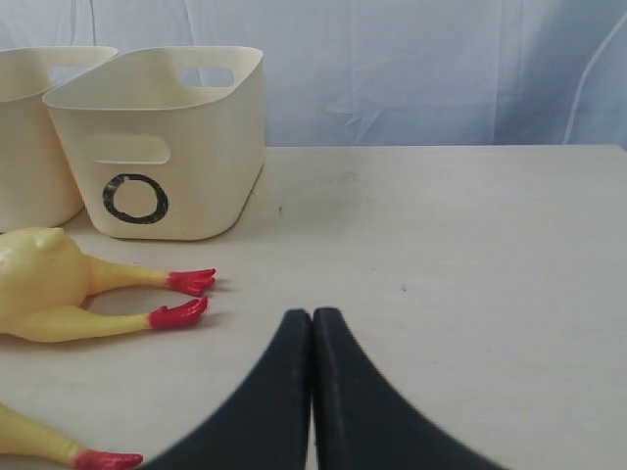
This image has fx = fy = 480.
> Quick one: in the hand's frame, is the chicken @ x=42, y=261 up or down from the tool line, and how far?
Move 0.087 meters down.
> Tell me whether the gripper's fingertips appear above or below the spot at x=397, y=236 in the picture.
The gripper's fingertips appear below the spot at x=397, y=236 in the picture.
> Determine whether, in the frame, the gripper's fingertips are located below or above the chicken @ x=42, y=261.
The gripper's fingertips appear below the chicken @ x=42, y=261 in the frame.
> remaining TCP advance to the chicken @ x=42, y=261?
Around 0.227 meters forward.
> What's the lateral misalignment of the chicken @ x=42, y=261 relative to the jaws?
I'd say 0.196 meters to the left.
